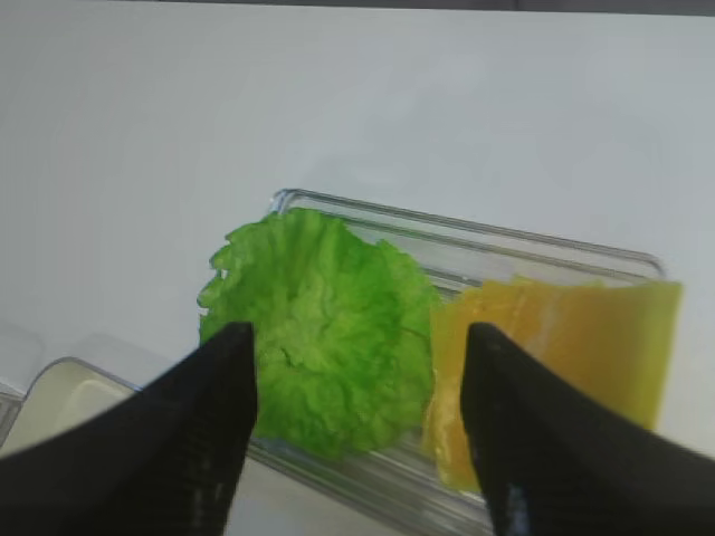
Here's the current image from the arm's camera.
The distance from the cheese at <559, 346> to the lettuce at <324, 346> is 0.115 metres.
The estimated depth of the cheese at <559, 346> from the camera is 0.241 metres.
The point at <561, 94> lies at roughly 0.344 metres from the camera.
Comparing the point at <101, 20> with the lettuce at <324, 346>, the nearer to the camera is the lettuce at <324, 346>.
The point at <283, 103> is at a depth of 0.428 metres.
